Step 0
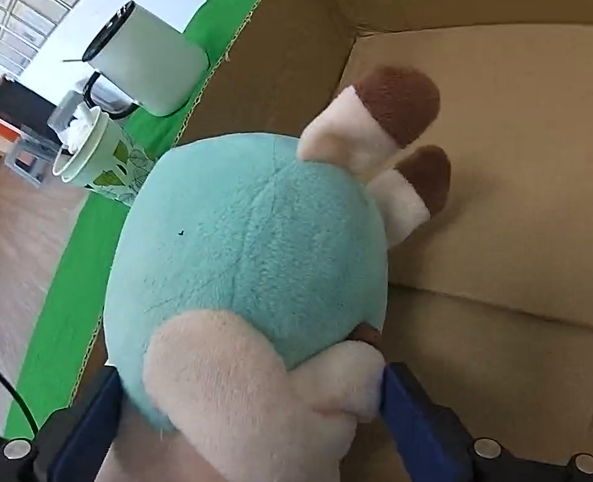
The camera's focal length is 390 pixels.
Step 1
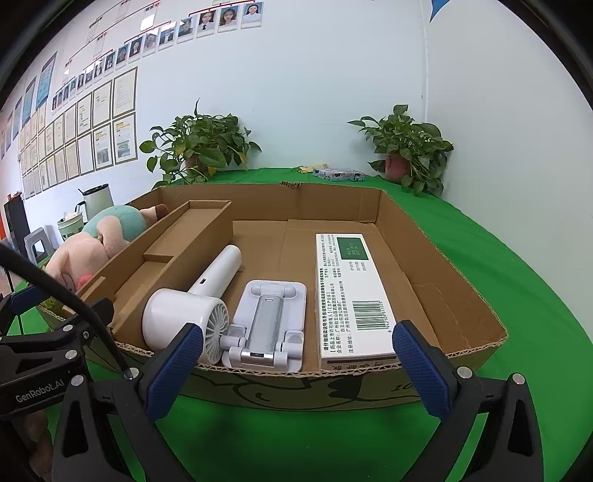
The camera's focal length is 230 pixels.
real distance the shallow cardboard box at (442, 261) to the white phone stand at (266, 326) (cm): 18
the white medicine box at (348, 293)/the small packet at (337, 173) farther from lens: small packet
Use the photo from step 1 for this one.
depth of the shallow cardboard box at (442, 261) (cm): 20
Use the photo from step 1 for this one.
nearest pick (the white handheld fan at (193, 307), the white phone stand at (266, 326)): white handheld fan
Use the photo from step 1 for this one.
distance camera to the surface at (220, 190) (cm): 40
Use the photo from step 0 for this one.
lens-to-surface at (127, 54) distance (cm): 28
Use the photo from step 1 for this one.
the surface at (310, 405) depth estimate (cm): 13
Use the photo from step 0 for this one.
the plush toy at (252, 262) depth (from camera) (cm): 9
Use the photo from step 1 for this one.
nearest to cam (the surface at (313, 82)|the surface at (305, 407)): surface at (305, 407)
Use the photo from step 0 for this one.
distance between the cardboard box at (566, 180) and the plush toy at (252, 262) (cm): 12
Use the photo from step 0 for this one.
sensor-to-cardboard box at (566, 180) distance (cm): 12
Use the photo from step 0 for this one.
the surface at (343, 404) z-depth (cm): 9
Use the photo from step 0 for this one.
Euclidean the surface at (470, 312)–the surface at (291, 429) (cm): 8
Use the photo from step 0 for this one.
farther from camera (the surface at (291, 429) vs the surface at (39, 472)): surface at (291, 429)
